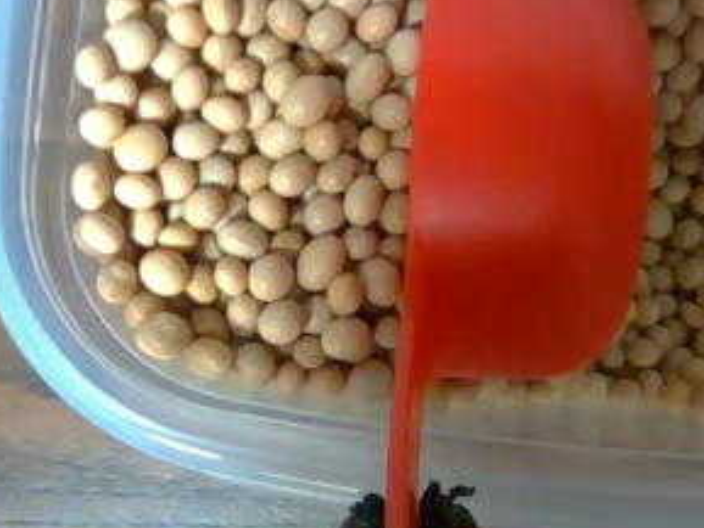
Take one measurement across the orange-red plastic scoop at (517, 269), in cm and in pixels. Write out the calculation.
Physical span ≈ 3.0 cm
Edge pixels: (408, 261), (634, 278)
Span in the image = √((634 - 408)² + (278 - 261)²) = 227 px
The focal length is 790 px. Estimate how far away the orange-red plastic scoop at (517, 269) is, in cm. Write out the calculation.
Depth = focal length × physical span / span in the image = 790 × 3.0 / 227 = 10.4 cm
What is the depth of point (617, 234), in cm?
10.0
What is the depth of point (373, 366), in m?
0.125
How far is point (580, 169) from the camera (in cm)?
9.7
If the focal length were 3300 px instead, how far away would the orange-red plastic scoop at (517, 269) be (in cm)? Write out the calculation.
Depth = focal length × physical span / span in the image = 3300 × 3.0 / 227 = 43.6 cm
